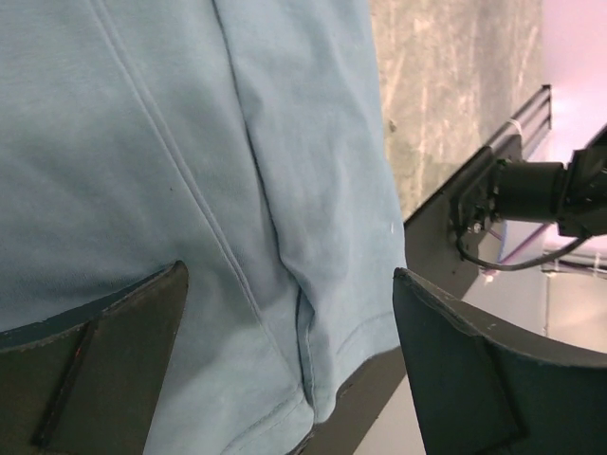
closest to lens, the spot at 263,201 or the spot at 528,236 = The spot at 263,201
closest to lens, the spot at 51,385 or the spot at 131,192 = The spot at 51,385
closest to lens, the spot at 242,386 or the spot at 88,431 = The spot at 88,431
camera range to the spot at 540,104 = 53 cm
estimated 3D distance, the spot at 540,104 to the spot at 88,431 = 64 cm
